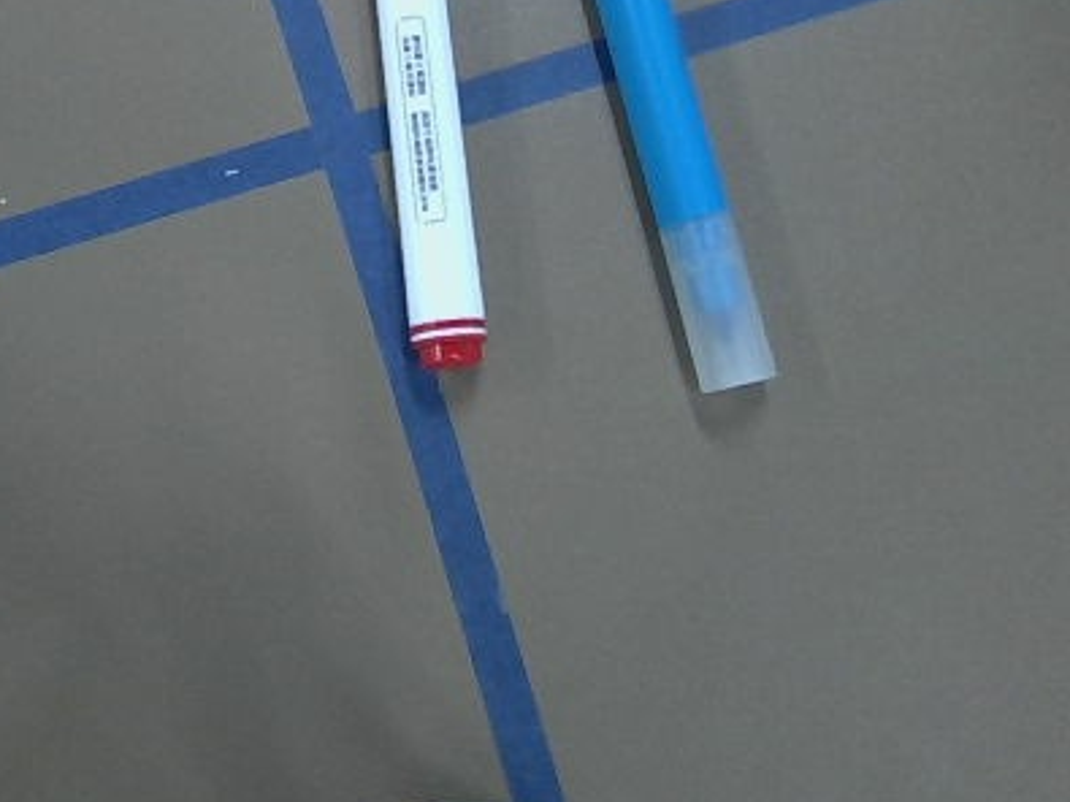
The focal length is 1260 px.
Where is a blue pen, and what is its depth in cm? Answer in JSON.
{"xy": [700, 237], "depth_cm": 25.7}
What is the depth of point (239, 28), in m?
0.280
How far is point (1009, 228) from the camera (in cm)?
26.7
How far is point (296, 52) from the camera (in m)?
0.278
